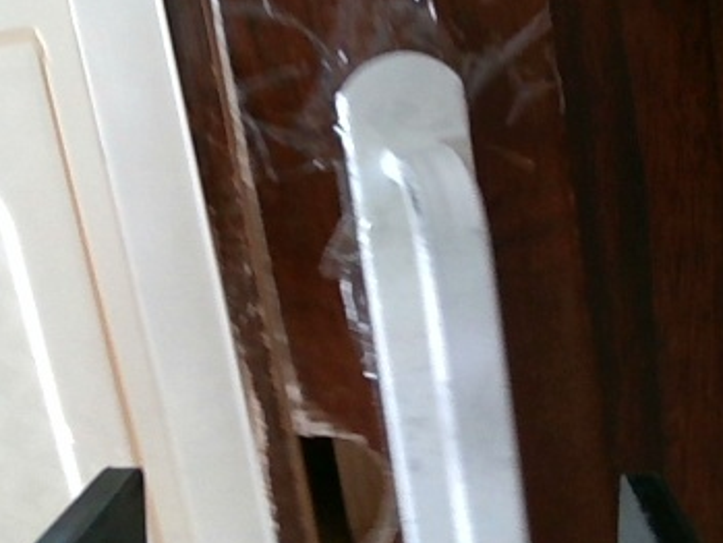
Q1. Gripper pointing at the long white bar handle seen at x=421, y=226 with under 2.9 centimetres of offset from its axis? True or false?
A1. false

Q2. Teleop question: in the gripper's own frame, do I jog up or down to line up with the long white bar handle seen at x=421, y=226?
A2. up

